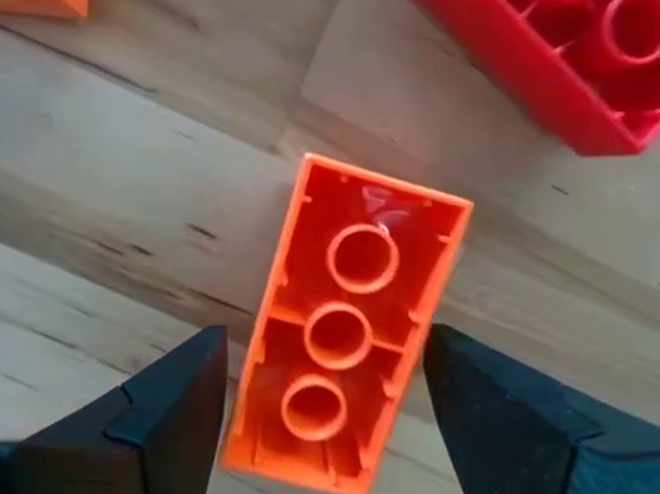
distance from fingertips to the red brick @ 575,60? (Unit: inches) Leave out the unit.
2.9
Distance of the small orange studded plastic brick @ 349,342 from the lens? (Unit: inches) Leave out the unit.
3.8
